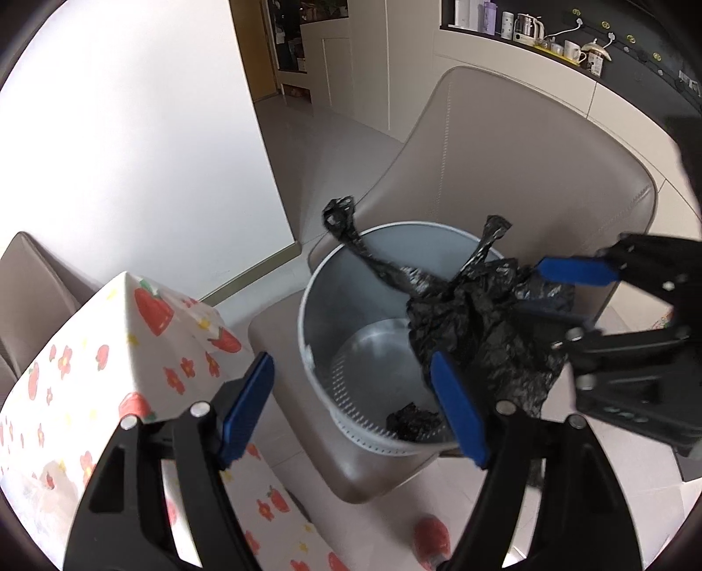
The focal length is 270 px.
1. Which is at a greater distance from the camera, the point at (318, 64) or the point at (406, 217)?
The point at (318, 64).
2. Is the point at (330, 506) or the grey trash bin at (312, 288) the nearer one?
The grey trash bin at (312, 288).
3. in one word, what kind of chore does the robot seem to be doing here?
cleaning
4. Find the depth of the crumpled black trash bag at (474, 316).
19.2 centimeters.
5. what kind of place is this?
it's indoors, in a home-like room with a tiled floor, chairs and a covered table.
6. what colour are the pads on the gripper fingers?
dark blue
